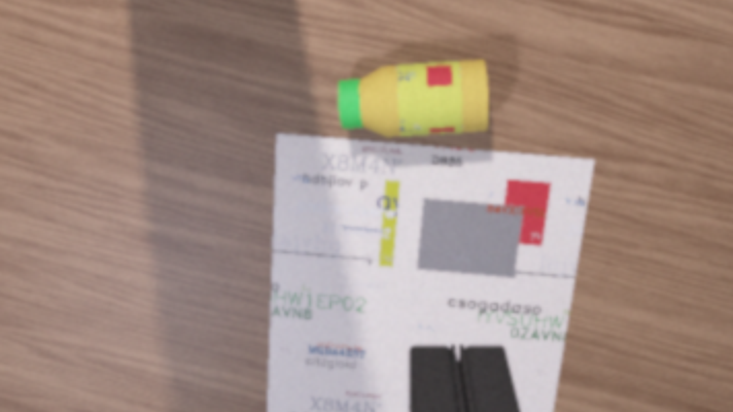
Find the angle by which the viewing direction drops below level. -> 73 degrees.
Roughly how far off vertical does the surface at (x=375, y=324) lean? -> 90 degrees.
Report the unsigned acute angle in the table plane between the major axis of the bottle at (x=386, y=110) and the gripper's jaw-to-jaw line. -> 4 degrees.
